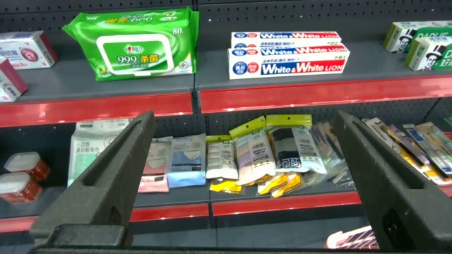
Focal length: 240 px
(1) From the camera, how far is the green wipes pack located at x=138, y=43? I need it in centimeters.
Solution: 36.5
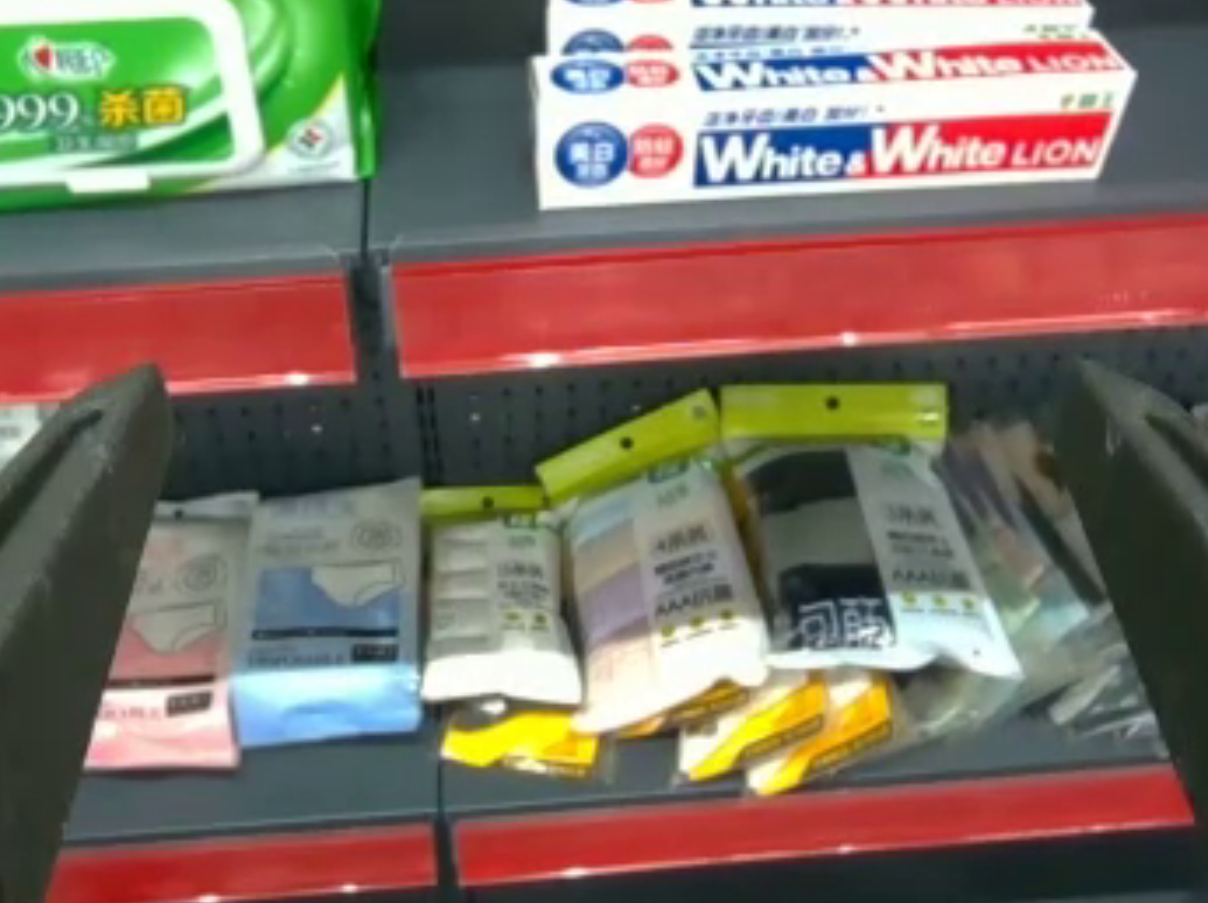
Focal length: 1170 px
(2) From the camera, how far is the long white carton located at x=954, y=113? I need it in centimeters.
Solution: 38.9
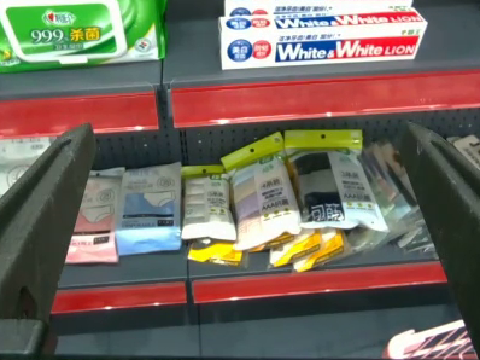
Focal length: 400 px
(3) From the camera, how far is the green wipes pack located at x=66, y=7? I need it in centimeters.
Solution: 36.5
